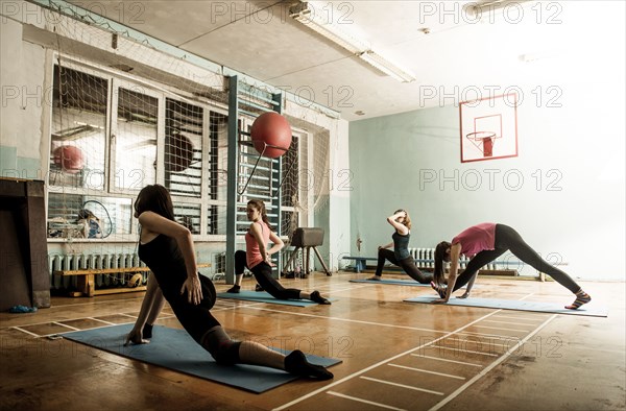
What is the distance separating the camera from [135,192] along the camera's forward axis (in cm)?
573

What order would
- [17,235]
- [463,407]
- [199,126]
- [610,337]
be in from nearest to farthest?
1. [463,407]
2. [610,337]
3. [17,235]
4. [199,126]

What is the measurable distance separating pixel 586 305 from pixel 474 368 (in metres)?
2.77

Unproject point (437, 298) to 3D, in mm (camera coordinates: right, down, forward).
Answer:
(1284, 961, 4500)

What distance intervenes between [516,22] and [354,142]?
178 inches

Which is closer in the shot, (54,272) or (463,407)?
(463,407)

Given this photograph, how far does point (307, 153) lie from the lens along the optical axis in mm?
8656

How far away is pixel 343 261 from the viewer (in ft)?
29.5

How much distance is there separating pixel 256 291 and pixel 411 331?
2.45 metres

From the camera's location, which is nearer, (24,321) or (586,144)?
(24,321)

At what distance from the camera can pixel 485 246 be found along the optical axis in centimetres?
394

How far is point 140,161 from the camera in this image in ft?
19.2

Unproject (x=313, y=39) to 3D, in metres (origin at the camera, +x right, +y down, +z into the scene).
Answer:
(0.01, -2.17, 5.70)

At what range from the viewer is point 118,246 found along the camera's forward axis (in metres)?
5.57

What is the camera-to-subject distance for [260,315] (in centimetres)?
354

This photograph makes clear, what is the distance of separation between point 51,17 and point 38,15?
0.14 metres

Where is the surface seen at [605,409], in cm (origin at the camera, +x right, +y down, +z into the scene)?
(105, 73, 157)

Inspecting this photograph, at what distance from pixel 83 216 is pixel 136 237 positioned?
71 centimetres

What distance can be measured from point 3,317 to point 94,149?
99.6 inches

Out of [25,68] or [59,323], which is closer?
[59,323]

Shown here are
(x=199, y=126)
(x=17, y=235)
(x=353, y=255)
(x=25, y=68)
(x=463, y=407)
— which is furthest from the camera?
(x=353, y=255)

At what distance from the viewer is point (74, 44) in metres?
4.86

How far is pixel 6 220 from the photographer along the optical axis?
391 centimetres
